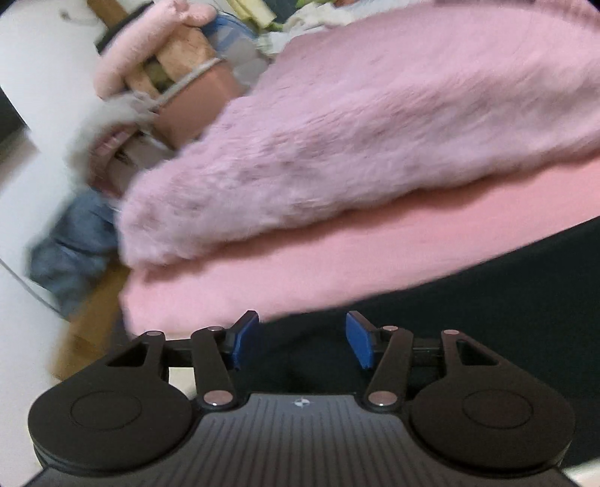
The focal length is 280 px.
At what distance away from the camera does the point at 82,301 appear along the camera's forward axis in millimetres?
805

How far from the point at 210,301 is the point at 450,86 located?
347 millimetres

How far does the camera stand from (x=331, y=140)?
23.9cm

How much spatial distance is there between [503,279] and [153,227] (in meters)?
0.387

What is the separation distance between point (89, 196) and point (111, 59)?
34.89 inches

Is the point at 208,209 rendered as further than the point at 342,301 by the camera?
Yes

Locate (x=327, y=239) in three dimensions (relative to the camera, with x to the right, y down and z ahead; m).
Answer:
(0.028, -0.010, 0.275)

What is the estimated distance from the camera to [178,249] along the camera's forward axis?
1.126 feet

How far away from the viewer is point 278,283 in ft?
0.946

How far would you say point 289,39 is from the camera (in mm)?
1429

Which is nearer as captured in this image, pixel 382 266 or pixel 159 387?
pixel 159 387

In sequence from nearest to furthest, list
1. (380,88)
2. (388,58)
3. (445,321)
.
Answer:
1. (445,321)
2. (380,88)
3. (388,58)

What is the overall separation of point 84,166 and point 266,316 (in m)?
1.245

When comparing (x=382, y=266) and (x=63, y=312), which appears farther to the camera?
(x=63, y=312)

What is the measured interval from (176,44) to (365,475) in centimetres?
173.0

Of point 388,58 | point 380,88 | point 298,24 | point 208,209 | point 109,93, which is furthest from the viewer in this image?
point 298,24

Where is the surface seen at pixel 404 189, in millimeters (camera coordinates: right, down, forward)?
(96, -55, 239)

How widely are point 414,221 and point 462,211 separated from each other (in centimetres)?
4.8

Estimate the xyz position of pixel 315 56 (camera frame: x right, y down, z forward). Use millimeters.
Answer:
(57, -716, 847)

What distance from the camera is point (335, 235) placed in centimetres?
27.3

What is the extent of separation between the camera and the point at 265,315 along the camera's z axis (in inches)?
11.27

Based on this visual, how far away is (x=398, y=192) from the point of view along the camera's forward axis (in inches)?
9.55

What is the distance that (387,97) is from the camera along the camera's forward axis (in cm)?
21.7
